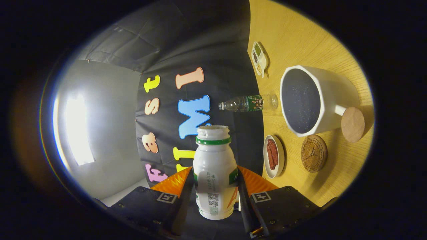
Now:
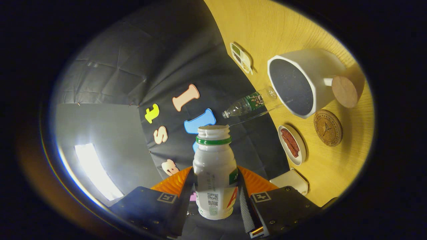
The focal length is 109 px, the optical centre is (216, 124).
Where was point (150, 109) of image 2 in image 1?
[151, 79]
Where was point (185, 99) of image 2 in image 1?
[188, 79]
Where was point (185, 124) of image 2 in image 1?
[180, 103]
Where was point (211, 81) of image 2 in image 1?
[221, 70]
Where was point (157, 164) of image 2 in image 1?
[138, 134]
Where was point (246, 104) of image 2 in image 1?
[245, 103]
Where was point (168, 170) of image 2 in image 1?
[147, 143]
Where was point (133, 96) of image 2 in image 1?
[141, 63]
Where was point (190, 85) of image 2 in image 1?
[199, 68]
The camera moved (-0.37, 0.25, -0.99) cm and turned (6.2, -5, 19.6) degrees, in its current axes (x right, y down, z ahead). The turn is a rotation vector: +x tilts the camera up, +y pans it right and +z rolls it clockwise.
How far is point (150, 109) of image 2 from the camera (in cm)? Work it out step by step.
Same point in image 1: (151, 79)
Lens distortion: too large to triangulate
Estimated depth ≈ 101.7 cm
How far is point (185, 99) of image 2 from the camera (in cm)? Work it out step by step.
Same point in image 1: (188, 79)
Lens distortion: too large to triangulate
Estimated depth ≈ 87.9 cm
